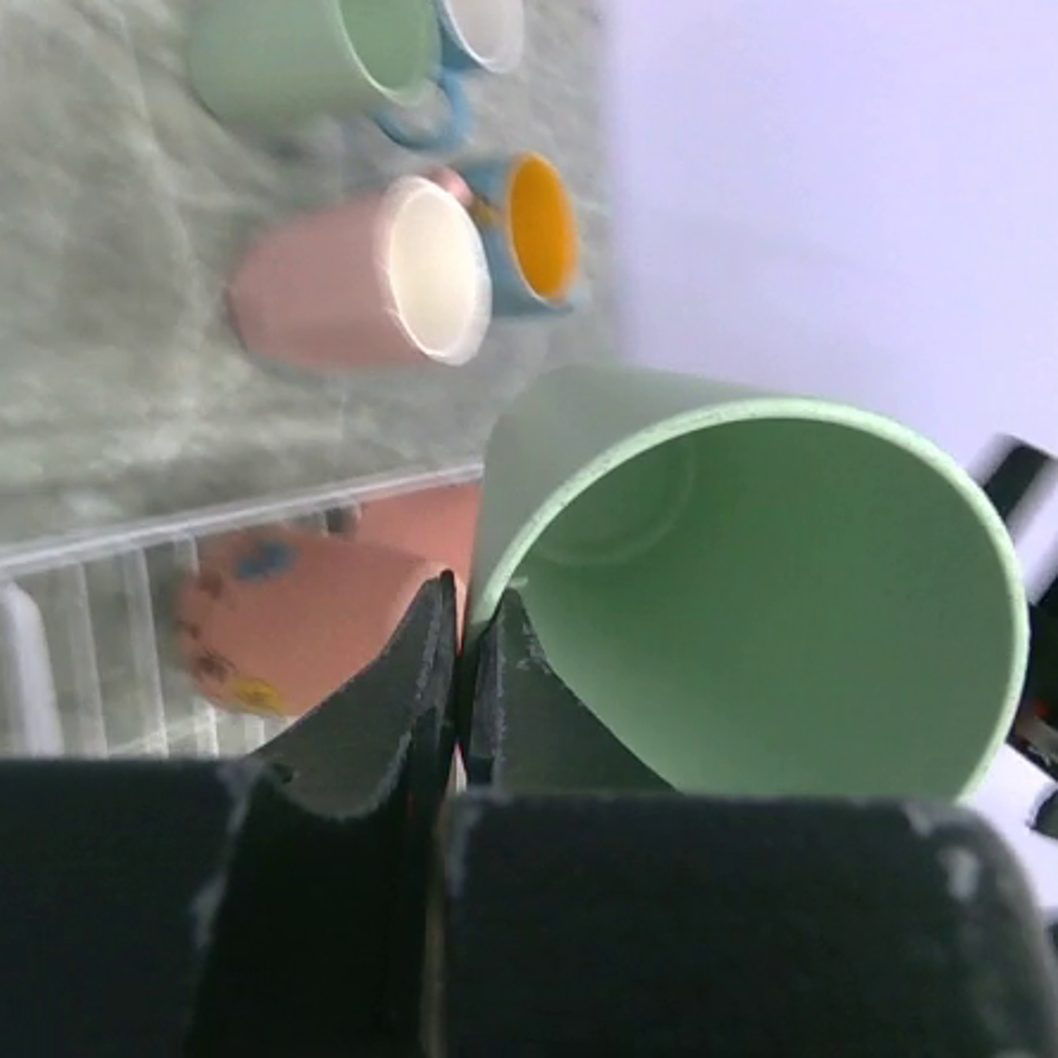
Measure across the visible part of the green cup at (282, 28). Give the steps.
True size ~ 11.9 cm
Opposite edges: (186, 46), (431, 2)
Size in pixels = sqrt((431 - 186)**2 + (46 - 2)**2) = 249 px
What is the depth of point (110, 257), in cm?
41.0
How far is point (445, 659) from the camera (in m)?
0.113
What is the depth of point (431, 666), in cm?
10.6
